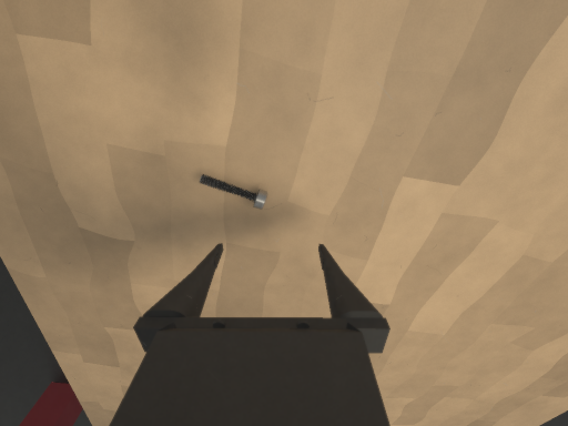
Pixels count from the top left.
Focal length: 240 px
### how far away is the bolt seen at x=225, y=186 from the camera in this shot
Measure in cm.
17.8 centimeters.

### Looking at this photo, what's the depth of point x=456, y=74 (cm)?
14.8 centimeters.

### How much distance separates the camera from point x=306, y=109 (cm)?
15.9 centimeters.

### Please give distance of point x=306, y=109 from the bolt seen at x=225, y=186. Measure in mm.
78 millimeters.

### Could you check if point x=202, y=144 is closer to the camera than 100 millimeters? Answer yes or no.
No.

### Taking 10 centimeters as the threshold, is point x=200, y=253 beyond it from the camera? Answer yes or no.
Yes.

